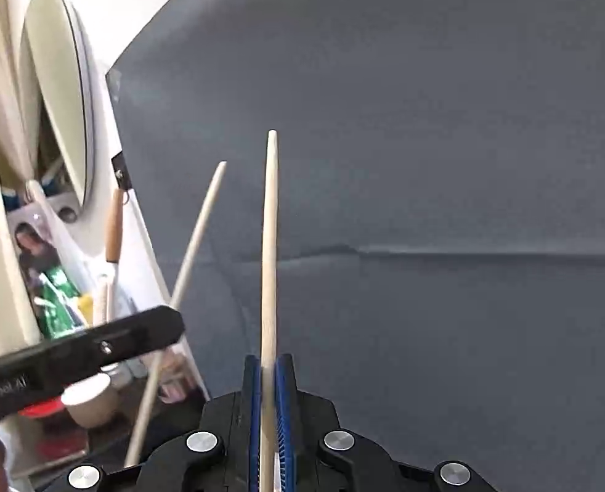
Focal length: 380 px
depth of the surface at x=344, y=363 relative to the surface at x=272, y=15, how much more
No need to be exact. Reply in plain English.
The surface at x=344, y=363 is more remote from the camera than the surface at x=272, y=15 by 8 cm.
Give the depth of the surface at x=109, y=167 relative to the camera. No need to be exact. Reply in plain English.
The range from the camera to the surface at x=109, y=167 is 57 cm.
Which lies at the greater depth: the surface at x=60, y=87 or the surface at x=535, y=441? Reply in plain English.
From the camera's viewpoint, the farther of the surface at x=60, y=87 and the surface at x=535, y=441 is the surface at x=60, y=87.
